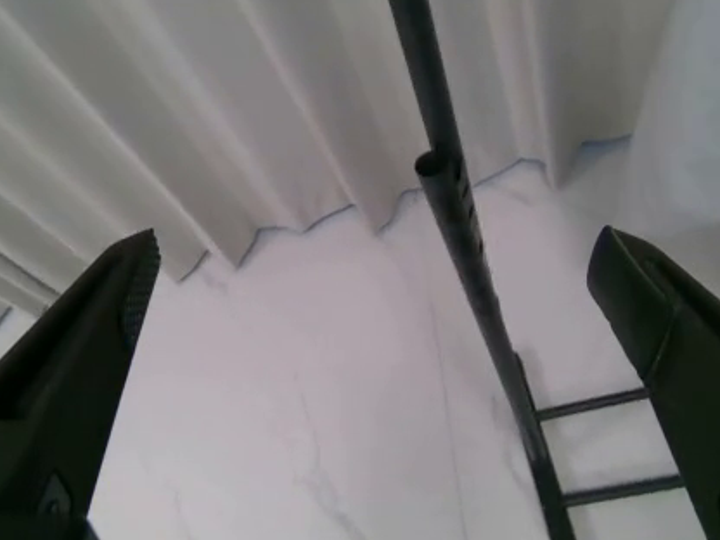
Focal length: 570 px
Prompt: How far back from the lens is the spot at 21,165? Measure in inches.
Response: Estimated at 45.9 inches.

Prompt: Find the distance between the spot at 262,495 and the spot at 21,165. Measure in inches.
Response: The distance is about 34.3 inches.

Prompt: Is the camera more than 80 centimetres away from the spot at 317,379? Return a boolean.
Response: true

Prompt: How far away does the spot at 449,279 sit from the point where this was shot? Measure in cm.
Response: It's 124.6 centimetres away.

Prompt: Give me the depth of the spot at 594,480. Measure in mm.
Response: Roughly 952 millimetres from the viewpoint.

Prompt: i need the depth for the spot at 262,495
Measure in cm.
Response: The spot at 262,495 sits about 111.9 centimetres away.

